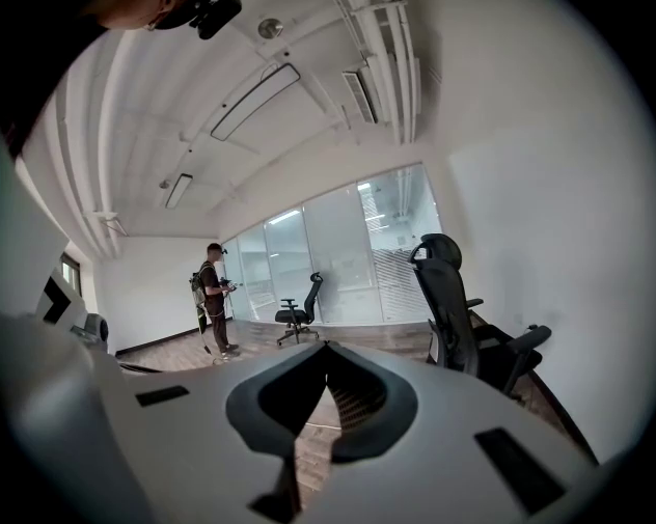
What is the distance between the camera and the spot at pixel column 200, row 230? about 3.83 metres
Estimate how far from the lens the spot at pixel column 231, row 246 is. about 4.02 metres
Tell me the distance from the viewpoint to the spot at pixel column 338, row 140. about 2.50 metres
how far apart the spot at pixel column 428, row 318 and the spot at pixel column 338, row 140 about 3.42 metres
